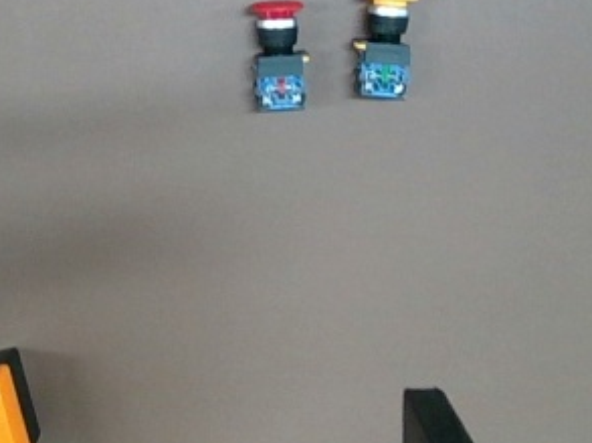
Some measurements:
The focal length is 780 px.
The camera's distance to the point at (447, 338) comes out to 652 mm.
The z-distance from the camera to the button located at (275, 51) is 553 mm.
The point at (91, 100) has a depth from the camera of 569 mm.
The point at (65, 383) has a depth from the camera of 627 mm.
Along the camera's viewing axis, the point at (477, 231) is 631 mm out.
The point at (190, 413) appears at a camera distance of 645 mm.
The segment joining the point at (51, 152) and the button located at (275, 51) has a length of 186 mm.
